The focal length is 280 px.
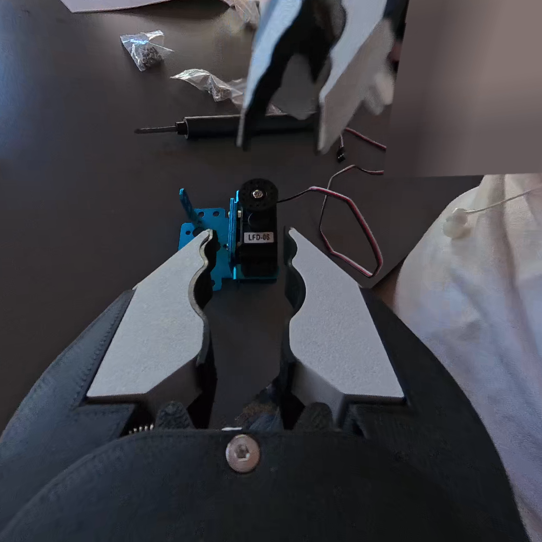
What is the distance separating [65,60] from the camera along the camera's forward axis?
224mm

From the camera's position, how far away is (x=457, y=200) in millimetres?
252

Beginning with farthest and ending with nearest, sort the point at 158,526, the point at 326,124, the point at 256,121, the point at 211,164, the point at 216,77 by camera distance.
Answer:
the point at 216,77
the point at 211,164
the point at 256,121
the point at 326,124
the point at 158,526

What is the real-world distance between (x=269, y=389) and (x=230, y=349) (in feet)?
0.10

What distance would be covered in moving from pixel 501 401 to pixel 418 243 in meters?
0.12

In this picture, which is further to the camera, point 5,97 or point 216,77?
point 216,77

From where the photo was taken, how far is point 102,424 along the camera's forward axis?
57mm

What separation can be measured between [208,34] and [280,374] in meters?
0.38

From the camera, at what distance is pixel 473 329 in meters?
0.18

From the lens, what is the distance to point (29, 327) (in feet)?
0.43

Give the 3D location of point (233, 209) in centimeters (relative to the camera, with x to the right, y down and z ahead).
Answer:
(-2.2, -3.5, 15.8)

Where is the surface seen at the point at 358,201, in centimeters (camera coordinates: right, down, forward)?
(7.5, -6.2, 25.1)

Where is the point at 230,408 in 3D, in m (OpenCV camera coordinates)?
(-0.021, 0.069, 0.146)

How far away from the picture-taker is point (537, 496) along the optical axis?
0.15m

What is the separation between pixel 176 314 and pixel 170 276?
0.78 inches

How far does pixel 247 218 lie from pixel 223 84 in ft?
0.66

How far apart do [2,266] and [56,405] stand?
129mm

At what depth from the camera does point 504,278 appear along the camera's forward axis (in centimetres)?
17.8

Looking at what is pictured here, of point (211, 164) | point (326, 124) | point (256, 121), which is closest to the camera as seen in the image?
point (326, 124)

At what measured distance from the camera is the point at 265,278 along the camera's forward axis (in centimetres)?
15.5

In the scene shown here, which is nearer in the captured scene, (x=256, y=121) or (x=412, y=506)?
(x=412, y=506)

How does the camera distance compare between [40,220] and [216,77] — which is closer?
[40,220]

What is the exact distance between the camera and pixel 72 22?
9.87 inches
